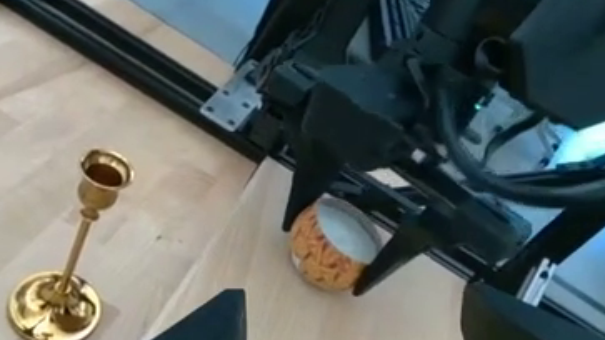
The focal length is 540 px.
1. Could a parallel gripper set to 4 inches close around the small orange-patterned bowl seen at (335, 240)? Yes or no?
yes
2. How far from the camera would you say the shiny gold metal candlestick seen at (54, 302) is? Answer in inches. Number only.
16.2
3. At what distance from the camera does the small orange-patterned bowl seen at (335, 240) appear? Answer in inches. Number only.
13.6
